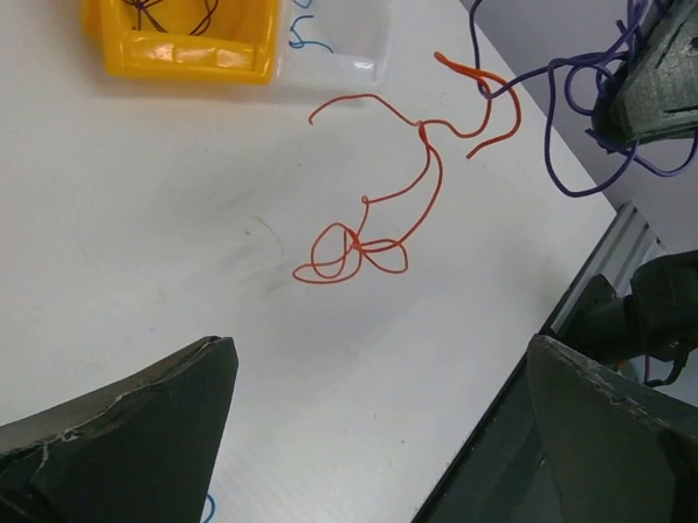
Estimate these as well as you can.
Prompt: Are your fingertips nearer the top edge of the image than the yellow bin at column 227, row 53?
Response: no

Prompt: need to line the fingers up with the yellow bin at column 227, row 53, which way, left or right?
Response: left

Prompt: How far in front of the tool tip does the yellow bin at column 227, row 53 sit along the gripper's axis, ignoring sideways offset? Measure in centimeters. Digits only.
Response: 28.5

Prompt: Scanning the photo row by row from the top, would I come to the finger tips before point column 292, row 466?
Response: yes

